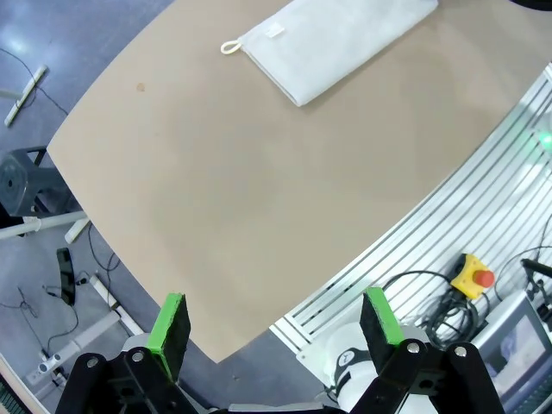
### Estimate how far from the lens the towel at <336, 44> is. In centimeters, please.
Maybe 48.4 cm.

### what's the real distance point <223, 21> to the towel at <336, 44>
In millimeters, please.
roughly 211 mm

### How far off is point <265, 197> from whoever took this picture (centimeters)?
52.5 cm.

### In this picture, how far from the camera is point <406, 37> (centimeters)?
Close to 47.1 cm.

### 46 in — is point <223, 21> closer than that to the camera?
Yes.

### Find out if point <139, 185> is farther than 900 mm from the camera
No.

